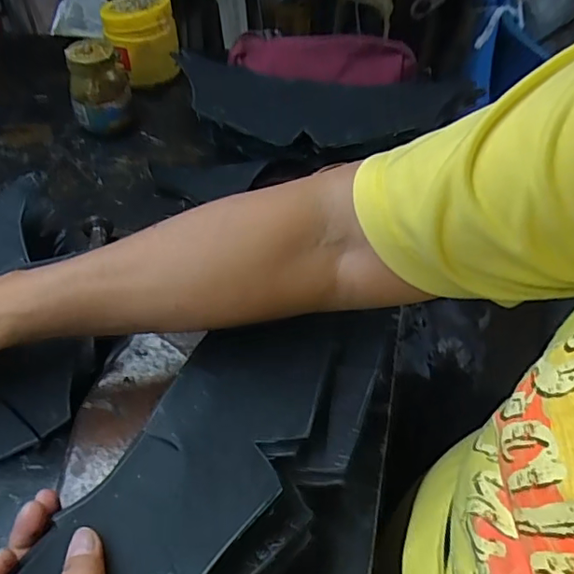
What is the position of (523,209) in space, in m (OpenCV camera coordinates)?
(0.101, -0.033, 0.243)

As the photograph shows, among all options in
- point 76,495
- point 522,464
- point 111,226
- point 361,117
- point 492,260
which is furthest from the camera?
point 361,117

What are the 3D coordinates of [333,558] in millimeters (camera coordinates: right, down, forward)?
(27, 165, 319)

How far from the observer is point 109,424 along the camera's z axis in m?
0.353

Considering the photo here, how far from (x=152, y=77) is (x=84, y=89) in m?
0.136

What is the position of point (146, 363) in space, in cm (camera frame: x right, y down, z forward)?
(-10.9, 5.9, 39.1)

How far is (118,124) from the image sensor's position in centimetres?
62.5

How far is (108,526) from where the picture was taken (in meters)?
0.271

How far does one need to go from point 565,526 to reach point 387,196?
0.535 feet

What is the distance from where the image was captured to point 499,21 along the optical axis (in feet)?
4.985

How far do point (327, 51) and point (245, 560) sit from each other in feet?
1.862

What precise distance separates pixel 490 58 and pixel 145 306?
1.549 meters

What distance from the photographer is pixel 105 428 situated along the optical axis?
35.1cm

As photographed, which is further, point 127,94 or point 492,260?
point 127,94

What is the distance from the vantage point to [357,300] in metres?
0.333

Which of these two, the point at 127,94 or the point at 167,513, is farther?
the point at 127,94

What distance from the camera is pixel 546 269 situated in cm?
26.6

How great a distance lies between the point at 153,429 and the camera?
1.023 feet

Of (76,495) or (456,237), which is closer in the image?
(456,237)

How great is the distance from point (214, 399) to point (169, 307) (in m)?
0.066

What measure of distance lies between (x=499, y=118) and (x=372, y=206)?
0.225 feet

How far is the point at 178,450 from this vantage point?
0.303m

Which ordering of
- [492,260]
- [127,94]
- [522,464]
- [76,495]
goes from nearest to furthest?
[522,464] < [492,260] < [76,495] < [127,94]
